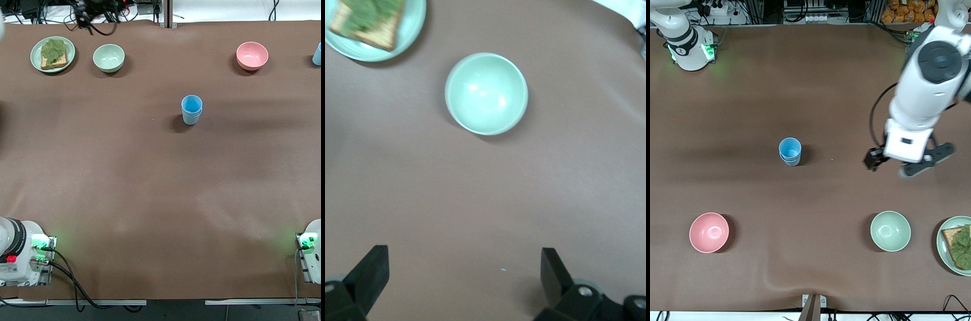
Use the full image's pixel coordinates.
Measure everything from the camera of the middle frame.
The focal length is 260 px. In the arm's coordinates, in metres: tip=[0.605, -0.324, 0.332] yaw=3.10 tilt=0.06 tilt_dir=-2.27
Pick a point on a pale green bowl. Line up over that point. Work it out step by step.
Pale green bowl: at (486, 93)
Spot straight below the gripper: (470, 188)
Error right in the image ≈ 0.033 m
Error up in the image ≈ 0.177 m
Image right, in the arm's axes = (cos(yaw), sin(yaw)) = (cos(3.10), sin(3.10)) = (-0.999, 0.042)
Image up, in the arm's axes = (-sin(yaw), cos(yaw)) = (-0.042, -0.999)
Move = error right × image right + error up × image up = 0.033 × (-0.999, 0.042) + 0.177 × (-0.042, -0.999) = (-0.040, -0.175) m
Goal = tip + move = (0.605, -0.324) + (-0.040, -0.175) = (0.565, -0.499) m
Distance to move = √((-0.040)² + (-0.175)²) = 0.180 m
Lined up to begin with (within 0.02 m)? 0.180 ≥ 0.02, so no
